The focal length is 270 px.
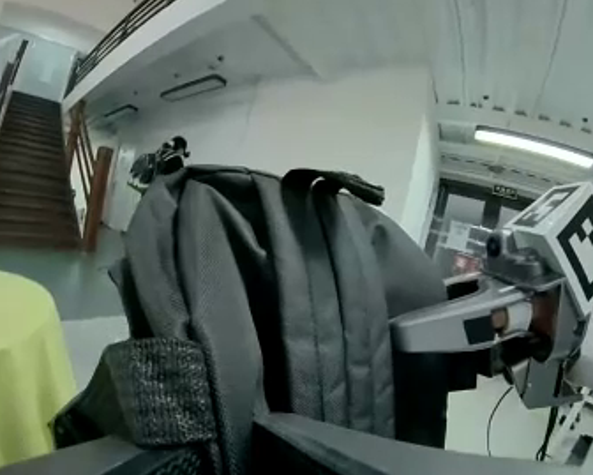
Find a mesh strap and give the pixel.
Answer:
(156, 394)

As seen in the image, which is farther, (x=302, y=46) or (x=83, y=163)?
(x=83, y=163)

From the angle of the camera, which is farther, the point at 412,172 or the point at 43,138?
the point at 43,138

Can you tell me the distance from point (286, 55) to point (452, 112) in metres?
1.856

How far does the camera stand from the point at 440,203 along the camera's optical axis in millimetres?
4447

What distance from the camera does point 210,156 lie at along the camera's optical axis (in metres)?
3.369

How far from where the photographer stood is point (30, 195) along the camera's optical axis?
243.4 cm

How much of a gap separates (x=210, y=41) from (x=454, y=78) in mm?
2405

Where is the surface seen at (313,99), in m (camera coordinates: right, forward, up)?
(0.204, 2.715, 1.436)

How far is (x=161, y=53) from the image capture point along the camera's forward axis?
2.335m

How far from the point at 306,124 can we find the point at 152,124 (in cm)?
313.2

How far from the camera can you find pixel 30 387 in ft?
1.045

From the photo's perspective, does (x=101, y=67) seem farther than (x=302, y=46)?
Yes

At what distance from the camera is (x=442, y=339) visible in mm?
180

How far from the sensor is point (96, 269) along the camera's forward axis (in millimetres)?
2098

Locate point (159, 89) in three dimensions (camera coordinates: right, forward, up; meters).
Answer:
(-2.004, 3.602, 2.392)

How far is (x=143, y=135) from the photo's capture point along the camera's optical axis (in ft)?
14.310

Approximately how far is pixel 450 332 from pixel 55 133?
5.994 metres
